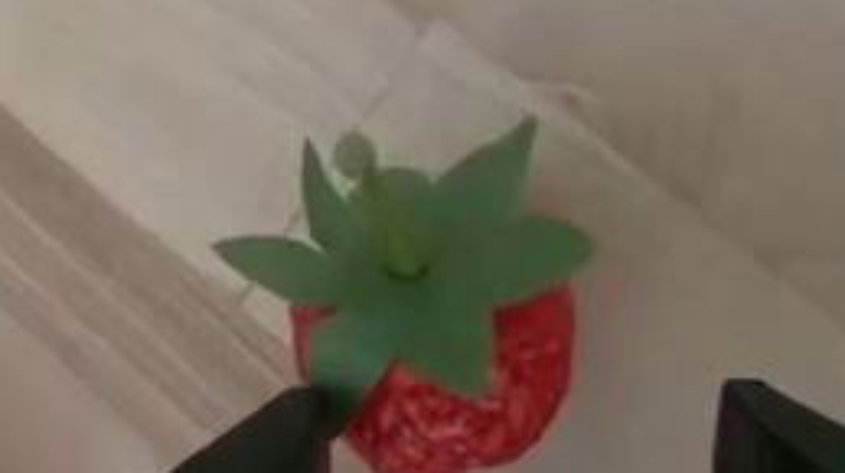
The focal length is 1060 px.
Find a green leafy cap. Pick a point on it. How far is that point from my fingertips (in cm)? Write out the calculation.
Where the fingertips would meet: at (522, 429), depth ≈ 10.9 cm
Green leafy cap: at (425, 256), depth ≈ 10.7 cm
Forward = object depth − fingertip depth = 10.7 − 10.9 = -0.2 cm
Right of the fingertips ≈ -1.0 cm
Down from the fingertips ≈ -1.8 cm
Straight-line distance = √(forward² + right² + down²) = √((-0.2)² + (-1.0)² + (-1.8)²) = 2.1 cm
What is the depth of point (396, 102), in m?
0.13
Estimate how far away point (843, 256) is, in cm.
12.0
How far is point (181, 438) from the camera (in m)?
0.15
